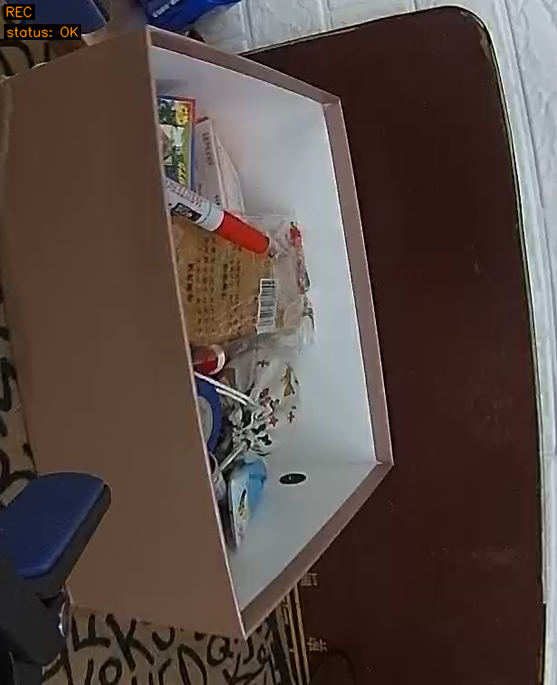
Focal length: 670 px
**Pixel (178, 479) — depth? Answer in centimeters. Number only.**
31.2

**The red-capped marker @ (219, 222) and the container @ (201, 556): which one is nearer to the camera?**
container

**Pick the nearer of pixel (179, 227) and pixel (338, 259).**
pixel (179, 227)

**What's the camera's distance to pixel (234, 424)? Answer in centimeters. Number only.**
44.5

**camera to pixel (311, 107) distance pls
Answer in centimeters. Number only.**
50.3

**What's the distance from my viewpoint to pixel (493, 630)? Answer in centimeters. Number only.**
54.8

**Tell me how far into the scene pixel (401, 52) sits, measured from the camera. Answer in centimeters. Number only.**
50.4

